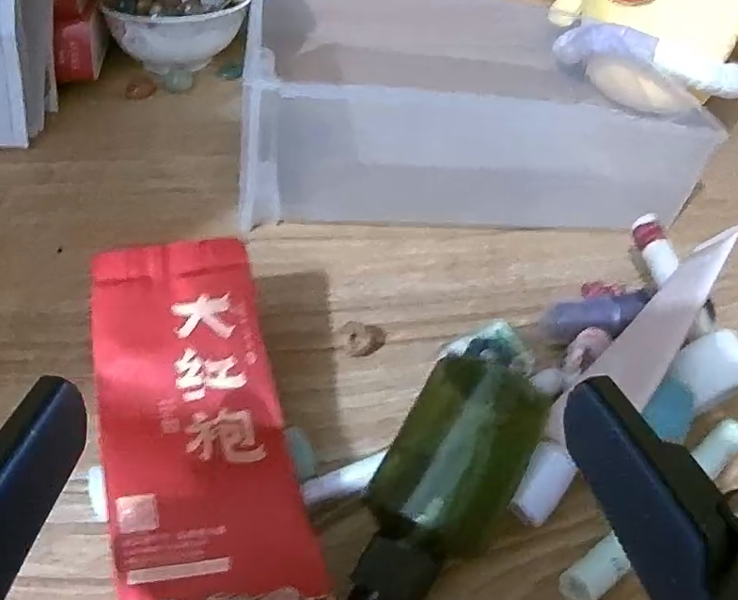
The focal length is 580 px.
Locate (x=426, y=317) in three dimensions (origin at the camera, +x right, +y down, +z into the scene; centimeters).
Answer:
(2.5, 0.8, 24.8)

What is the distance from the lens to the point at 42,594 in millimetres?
141

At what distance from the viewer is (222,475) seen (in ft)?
0.499

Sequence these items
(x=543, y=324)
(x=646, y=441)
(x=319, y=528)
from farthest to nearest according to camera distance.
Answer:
(x=543, y=324) > (x=319, y=528) > (x=646, y=441)

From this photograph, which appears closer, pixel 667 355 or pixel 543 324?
pixel 667 355

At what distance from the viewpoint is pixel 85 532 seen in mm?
159

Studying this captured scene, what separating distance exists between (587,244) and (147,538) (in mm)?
260

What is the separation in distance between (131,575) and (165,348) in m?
0.071

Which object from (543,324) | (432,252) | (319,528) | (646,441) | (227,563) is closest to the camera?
(646,441)

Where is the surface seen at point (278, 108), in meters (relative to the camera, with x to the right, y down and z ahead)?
(-0.036, -0.076, 0.219)

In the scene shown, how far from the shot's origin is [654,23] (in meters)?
0.356

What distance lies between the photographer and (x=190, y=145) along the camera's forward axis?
1.009 feet

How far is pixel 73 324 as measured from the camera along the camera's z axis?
212mm

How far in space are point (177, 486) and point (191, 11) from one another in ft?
0.938

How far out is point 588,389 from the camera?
10.7 centimetres

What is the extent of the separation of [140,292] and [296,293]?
0.264ft

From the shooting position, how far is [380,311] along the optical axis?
24.7 cm

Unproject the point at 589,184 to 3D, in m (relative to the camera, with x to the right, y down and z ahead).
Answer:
(0.116, -0.057, 0.281)

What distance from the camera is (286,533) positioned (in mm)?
145

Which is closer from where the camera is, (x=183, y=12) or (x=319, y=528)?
(x=319, y=528)

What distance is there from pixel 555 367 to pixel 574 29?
0.278 meters

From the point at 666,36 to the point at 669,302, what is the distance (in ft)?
0.854

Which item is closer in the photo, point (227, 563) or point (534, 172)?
point (227, 563)
